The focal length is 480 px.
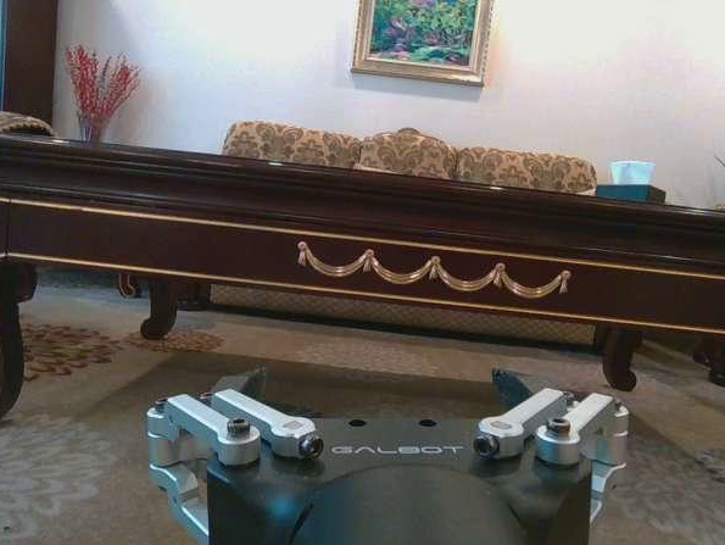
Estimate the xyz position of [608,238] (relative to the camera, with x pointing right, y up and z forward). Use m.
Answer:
(0.407, 0.057, 0.788)

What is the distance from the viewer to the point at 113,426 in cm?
90.4

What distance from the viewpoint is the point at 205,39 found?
2.839m

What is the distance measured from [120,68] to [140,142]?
450mm

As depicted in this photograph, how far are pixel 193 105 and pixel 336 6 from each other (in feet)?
3.441

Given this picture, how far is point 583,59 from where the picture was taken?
2.824m

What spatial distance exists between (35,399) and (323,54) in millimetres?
2482

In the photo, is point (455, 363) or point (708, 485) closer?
point (708, 485)

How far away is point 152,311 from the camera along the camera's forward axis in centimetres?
152.5

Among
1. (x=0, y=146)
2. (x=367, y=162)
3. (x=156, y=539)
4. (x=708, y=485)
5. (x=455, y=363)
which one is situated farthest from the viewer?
(x=367, y=162)

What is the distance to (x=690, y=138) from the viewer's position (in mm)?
2852

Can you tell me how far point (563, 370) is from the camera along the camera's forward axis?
1.711 m

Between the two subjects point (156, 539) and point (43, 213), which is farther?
point (43, 213)

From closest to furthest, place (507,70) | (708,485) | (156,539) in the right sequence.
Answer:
(156,539), (708,485), (507,70)

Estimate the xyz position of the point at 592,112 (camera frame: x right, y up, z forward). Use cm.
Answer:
(138.3, 96.0, 284.8)

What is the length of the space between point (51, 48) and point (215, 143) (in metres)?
1.113

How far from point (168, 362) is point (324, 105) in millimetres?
2025

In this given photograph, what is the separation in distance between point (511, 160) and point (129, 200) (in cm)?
222.4

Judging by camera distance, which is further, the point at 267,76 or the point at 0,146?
the point at 267,76

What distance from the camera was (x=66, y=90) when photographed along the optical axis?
2.867 metres

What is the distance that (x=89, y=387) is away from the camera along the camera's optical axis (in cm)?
108.1

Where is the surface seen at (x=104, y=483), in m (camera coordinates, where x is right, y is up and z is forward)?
(-0.391, -0.320, 0.715)

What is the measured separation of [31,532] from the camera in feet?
1.957
